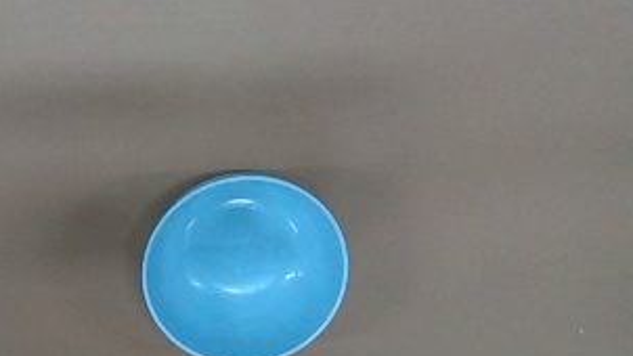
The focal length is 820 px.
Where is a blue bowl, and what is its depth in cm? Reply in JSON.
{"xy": [248, 254], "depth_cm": 57.1}
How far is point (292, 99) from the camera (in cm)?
55.6
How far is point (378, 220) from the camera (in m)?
0.581
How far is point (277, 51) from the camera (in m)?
0.547
